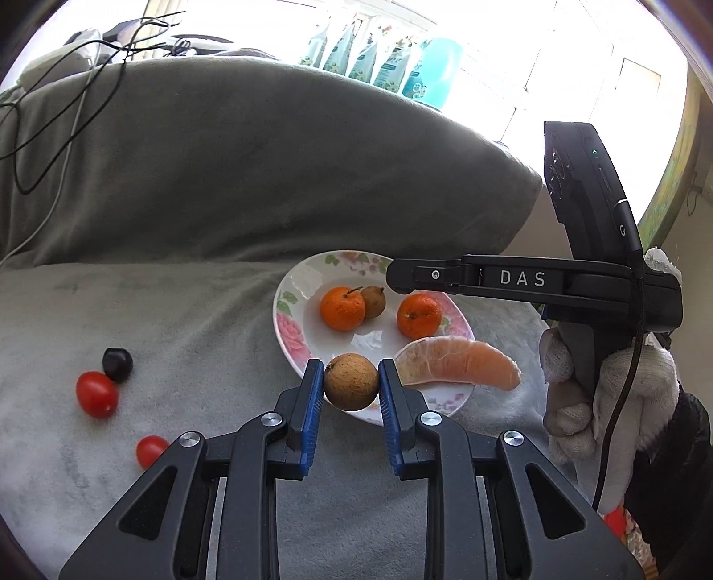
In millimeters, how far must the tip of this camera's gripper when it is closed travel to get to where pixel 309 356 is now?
62

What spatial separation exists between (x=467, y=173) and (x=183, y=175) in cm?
32.0

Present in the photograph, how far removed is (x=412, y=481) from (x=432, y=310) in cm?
14.2

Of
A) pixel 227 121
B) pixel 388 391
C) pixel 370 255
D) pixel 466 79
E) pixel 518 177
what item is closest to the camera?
pixel 388 391

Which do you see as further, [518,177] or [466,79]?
[466,79]

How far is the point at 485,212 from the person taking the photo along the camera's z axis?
35.2cm

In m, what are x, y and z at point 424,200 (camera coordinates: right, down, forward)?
(0.089, -0.117, 0.312)

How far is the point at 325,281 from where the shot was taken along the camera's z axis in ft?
0.81

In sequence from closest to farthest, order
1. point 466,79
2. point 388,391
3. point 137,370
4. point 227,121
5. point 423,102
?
point 388,391 < point 137,370 < point 227,121 < point 423,102 < point 466,79

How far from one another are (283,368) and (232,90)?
233mm

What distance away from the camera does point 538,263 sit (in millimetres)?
92

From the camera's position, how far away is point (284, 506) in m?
0.12

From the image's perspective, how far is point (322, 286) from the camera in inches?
9.64

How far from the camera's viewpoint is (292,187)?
0.833ft

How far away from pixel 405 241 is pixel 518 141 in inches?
53.92

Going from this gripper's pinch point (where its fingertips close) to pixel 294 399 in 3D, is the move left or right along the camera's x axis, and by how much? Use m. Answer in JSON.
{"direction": "left", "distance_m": 0.021}

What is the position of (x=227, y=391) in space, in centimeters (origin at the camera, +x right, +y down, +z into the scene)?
(-8.4, 6.4, 16.5)

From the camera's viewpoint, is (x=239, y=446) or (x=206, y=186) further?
(x=206, y=186)

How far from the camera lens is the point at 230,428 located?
0.15 meters

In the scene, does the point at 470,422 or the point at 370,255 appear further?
the point at 370,255

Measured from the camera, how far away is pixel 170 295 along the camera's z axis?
7.86 inches

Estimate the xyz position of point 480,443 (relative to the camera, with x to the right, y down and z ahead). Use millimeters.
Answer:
(40, 45, 69)

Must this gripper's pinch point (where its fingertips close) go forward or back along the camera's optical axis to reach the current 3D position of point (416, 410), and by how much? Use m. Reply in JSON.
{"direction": "back", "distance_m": 0.045}

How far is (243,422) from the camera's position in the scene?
15.4cm

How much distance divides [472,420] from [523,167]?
355mm

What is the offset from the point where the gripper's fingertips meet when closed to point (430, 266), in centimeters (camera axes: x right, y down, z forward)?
(4.6, -5.3, 2.5)

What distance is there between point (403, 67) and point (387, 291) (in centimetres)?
57.0
